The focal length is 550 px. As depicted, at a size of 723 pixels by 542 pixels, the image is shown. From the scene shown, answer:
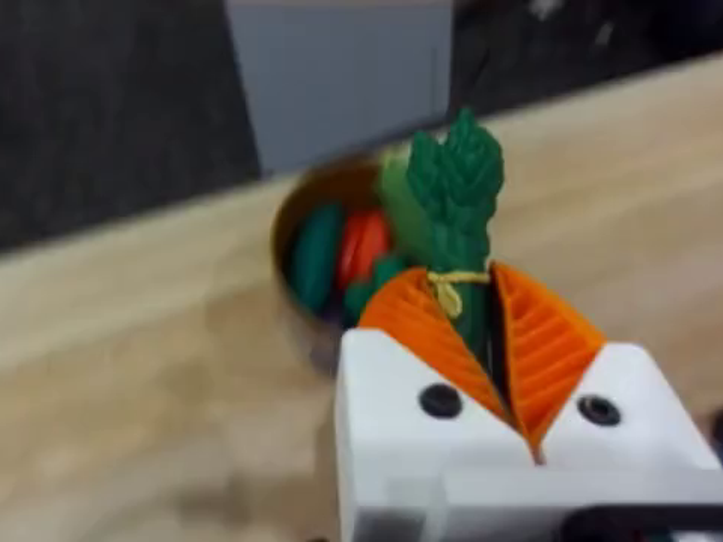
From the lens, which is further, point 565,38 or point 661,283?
point 565,38

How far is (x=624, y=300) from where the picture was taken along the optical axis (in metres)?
0.465

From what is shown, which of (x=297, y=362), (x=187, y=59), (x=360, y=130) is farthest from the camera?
(x=187, y=59)

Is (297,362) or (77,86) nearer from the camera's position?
(297,362)

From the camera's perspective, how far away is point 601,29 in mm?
1818

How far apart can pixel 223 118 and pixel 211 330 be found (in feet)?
4.496

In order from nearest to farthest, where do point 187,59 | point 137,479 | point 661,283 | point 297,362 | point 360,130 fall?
point 137,479 → point 297,362 → point 661,283 → point 360,130 → point 187,59

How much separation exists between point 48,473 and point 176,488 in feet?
0.288

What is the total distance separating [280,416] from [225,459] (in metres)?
0.048

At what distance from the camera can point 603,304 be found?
0.461 meters

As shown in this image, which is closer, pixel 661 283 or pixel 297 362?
pixel 297 362

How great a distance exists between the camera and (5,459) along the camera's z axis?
359 millimetres

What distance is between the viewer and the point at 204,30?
1801 millimetres

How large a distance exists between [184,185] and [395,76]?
0.653 meters

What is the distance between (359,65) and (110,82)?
84.5 cm

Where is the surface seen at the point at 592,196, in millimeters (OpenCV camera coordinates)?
(206, -67, 507)

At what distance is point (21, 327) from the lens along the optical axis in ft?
1.311

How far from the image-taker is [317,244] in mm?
405

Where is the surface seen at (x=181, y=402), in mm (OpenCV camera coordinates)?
(-131, 96, 389)

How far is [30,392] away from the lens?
0.380m

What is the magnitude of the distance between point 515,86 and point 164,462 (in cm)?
159.7

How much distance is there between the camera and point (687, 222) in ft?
1.656

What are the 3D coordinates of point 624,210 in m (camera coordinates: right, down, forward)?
(0.232, -0.054, 0.504)
